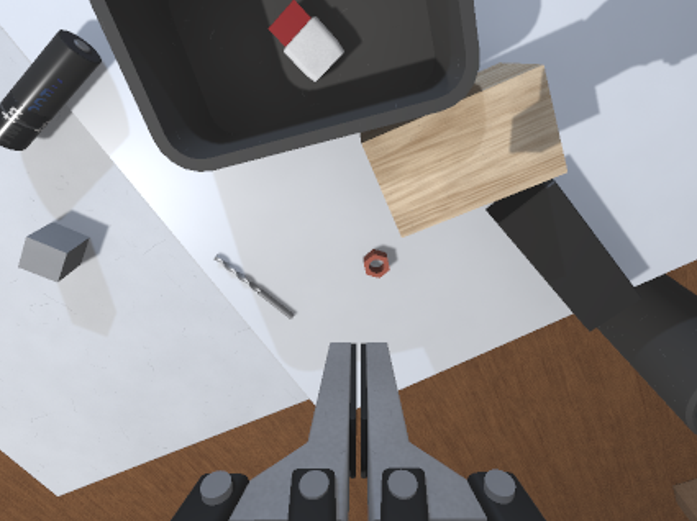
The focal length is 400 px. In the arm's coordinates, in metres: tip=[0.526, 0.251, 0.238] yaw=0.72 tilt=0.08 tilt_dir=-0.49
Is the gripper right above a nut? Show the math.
Nut: pixel (379, 269)
Going straight down, the gripper lands at: (351, 185)
Gap right in the image ≈ 0.019 m
Gap up in the image ≈ -0.058 m
Image right, in the arm's axes = (cos(yaw), sin(yaw)) = (cos(0.72), sin(0.72)) = (0.752, 0.659)
Image up, in the arm's axes = (-sin(yaw), cos(yaw)) = (-0.659, 0.752)
Move = gap right × image right + gap up × image up = 0.019 × (0.752, 0.659) + (-0.058) × (-0.659, 0.752) = (0.053, -0.031) m
New position = tip + move = (0.526, 0.251) + (0.053, -0.031) = (0.579, 0.220) m
Length of the move = √(0.053² + (-0.031)²) = 0.061 m
Lined up (within 0.02 m)? 0.061 ≥ 0.02, so no
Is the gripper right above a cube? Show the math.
Cube: pixel (53, 251)
Going straight down, the gripper lands at: (351, 185)
Gap right in the image ≈ -0.178 m
Gap up in the image ≈ -0.034 m
Image right, in the arm's axes = (cos(yaw), sin(yaw)) = (cos(0.72), sin(0.72)) = (0.752, 0.659)
Image up, in the arm's axes = (-sin(yaw), cos(yaw)) = (-0.659, 0.752)
Move = gap right × image right + gap up × image up = -0.178 × (0.752, 0.659) + (-0.034) × (-0.659, 0.752) = (-0.111, -0.143) m
New position = tip + move = (0.526, 0.251) + (-0.111, -0.143) = (0.415, 0.108) m
Length of the move = √((-0.111)² + (-0.143)²) = 0.181 m
Lined up (within 0.02 m)? 0.181 ≥ 0.02, so no
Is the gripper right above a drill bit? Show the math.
Drill bit: pixel (256, 289)
Going straight down, the gripper lands at: (351, 185)
Gap right in the image ≈ -0.065 m
Gap up in the image ≈ -0.073 m
Image right, in the arm's axes = (cos(yaw), sin(yaw)) = (cos(0.72), sin(0.72)) = (0.752, 0.659)
Image up, in the arm's axes = (-sin(yaw), cos(yaw)) = (-0.659, 0.752)
Move = gap right × image right + gap up × image up = -0.065 × (0.752, 0.659) + (-0.073) × (-0.659, 0.752) = (-0.001, -0.098) m
New position = tip + move = (0.526, 0.251) + (-0.001, -0.098) = (0.525, 0.153) m
Length of the move = √((-0.001)² + (-0.098)²) = 0.098 m
Lined up (within 0.02 m)? 0.098 ≥ 0.02, so no
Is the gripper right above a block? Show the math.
Block: pixel (469, 149)
Going straight down, the gripper lands at: (351, 185)
Gap right in the image ≈ 0.055 m
Gap up in the image ≈ 0.034 m
Image right, in the arm's axes = (cos(yaw), sin(yaw)) = (cos(0.72), sin(0.72)) = (0.752, 0.659)
Image up, in the arm's axes = (-sin(yaw), cos(yaw)) = (-0.659, 0.752)
Move = gap right × image right + gap up × image up = 0.055 × (0.752, 0.659) + 0.034 × (-0.659, 0.752) = (0.019, 0.062) m
New position = tip + move = (0.526, 0.251) + (0.019, 0.062) = (0.545, 0.313) m
Length of the move = √(0.019² + 0.062²) = 0.065 m
Lined up (within 0.02 m)? 0.065 ≥ 0.02, so no
